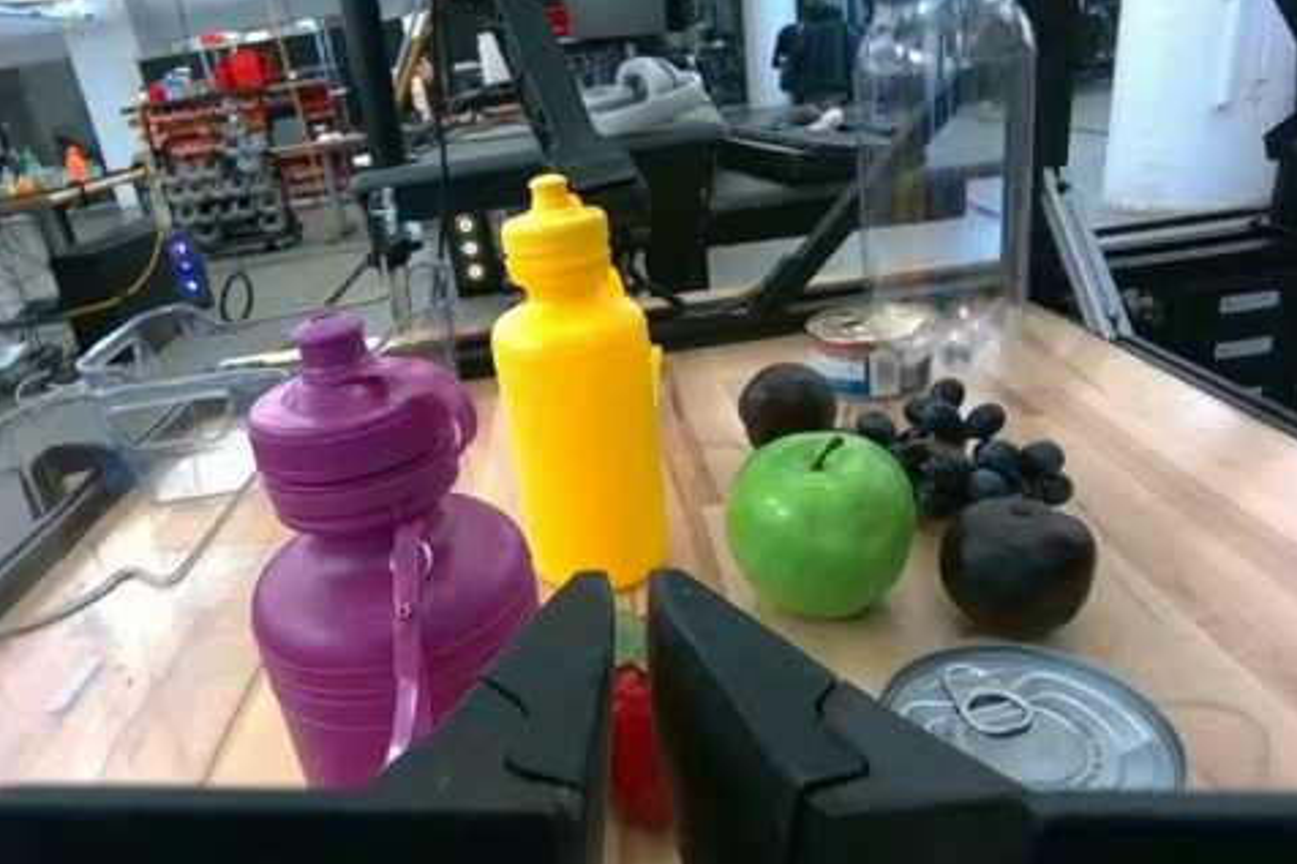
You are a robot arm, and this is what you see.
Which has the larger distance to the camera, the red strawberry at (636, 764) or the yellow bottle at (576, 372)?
yellow bottle
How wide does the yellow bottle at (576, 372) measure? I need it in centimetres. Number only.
7.0
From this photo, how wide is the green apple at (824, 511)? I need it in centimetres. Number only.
7.6
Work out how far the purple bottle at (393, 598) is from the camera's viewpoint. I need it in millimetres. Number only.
196
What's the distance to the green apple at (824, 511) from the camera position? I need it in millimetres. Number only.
359
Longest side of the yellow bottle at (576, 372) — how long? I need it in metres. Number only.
0.195
